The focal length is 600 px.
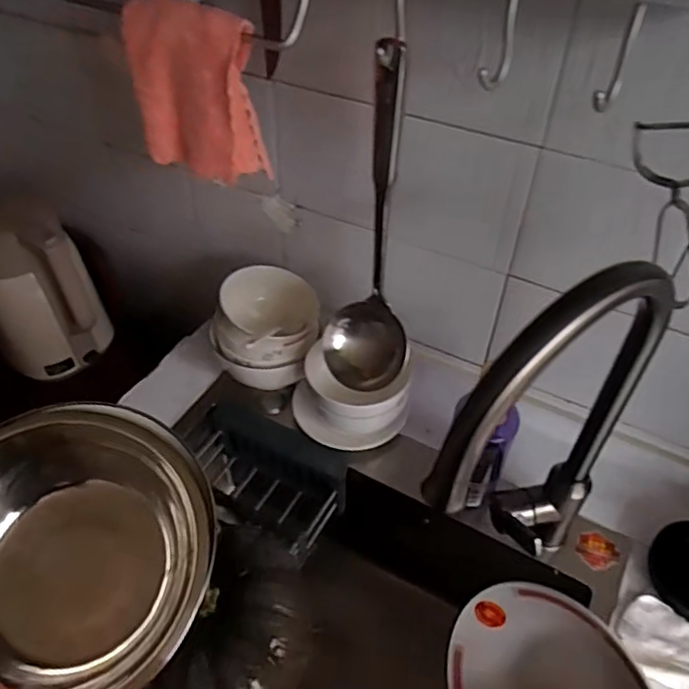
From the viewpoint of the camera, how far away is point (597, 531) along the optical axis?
714 millimetres

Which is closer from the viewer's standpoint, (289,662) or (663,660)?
(289,662)

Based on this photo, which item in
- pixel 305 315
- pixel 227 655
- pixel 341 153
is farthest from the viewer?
pixel 305 315

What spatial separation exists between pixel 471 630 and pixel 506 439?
0.192 m

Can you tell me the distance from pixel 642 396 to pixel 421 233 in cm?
47.0

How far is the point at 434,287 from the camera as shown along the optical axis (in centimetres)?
71.8

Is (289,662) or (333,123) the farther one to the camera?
(333,123)

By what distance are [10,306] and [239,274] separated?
1.130 ft

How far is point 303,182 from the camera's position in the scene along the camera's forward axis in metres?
0.780

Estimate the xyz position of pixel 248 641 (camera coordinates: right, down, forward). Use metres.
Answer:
(-0.081, 0.251, 0.511)

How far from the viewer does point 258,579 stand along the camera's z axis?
56.7 cm

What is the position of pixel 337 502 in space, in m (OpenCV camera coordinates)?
(-0.009, 0.207, 0.794)

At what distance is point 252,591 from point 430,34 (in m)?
0.534

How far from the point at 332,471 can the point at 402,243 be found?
0.297 metres

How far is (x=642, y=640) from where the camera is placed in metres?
0.619

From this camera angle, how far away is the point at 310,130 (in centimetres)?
73.0

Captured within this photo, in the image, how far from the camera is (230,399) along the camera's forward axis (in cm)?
85.0

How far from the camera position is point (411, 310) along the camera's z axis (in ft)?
2.425

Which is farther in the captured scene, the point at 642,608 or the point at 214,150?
the point at 642,608

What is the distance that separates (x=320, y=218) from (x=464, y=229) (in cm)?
21.4

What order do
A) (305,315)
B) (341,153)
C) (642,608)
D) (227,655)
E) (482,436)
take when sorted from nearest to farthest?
(482,436) < (227,655) < (642,608) < (341,153) < (305,315)

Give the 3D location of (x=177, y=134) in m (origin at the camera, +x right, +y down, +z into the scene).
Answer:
(-0.157, -0.197, 0.567)

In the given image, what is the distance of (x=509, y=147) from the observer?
606 mm
